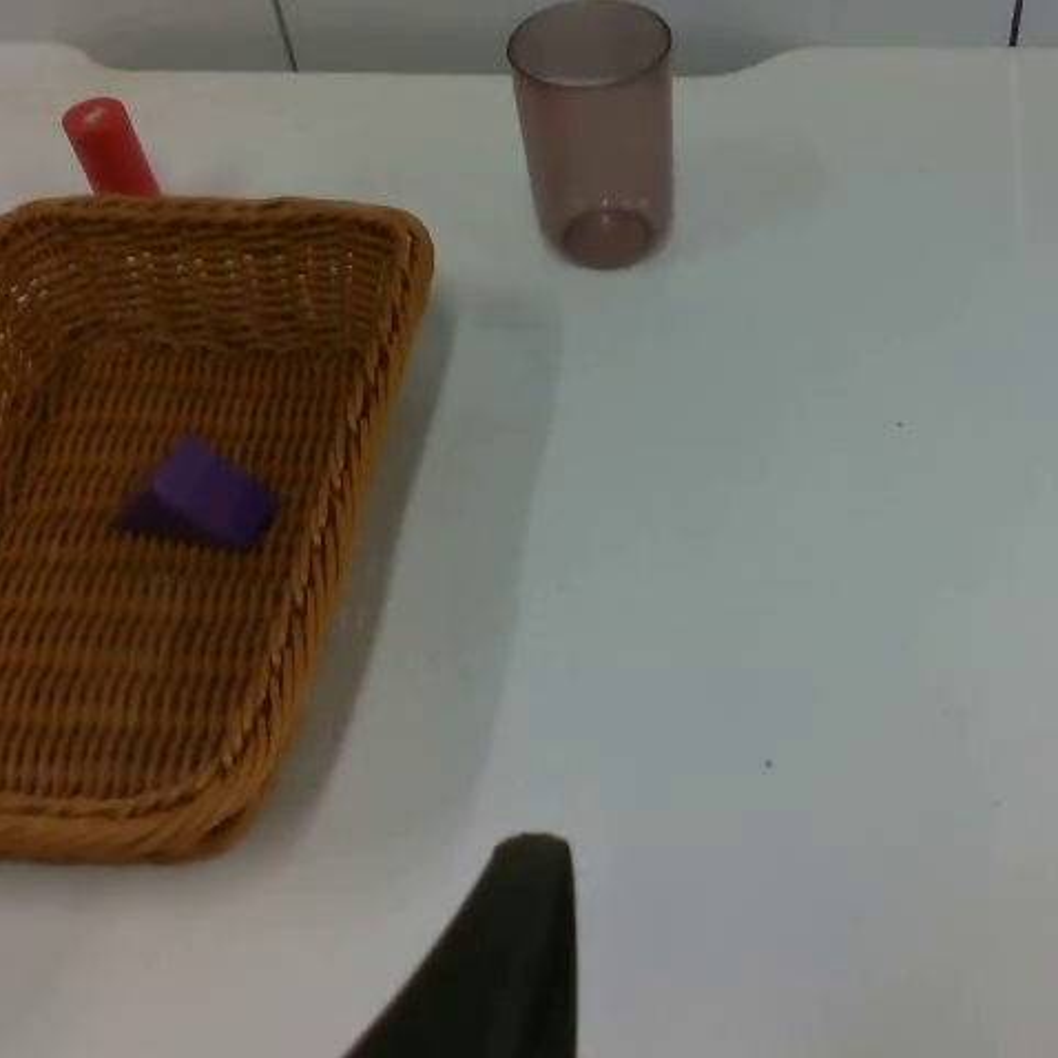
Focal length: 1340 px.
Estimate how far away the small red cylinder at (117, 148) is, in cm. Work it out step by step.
Actual span ≈ 2.8 cm
Opposite edges: (81, 165), (138, 140)
Apparent span = √((138 − 81)² + (165 − 140)²) = 62 px
Depth = focal length × actual span / apparent span = 1340 × 2.8 / 62 = 60.5 cm
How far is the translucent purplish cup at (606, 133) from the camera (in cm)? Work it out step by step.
Actual span ≈ 6.3 cm
Opposite edges: (522, 135), (670, 132)
Apparent span = √((670 − 522)² + (135 − 132)²) = 148 px
Depth = focal length × actual span / apparent span = 1340 × 6.3 / 148 = 57.0 cm
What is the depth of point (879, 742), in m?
0.45
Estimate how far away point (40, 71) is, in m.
0.78
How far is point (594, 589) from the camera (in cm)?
49.8
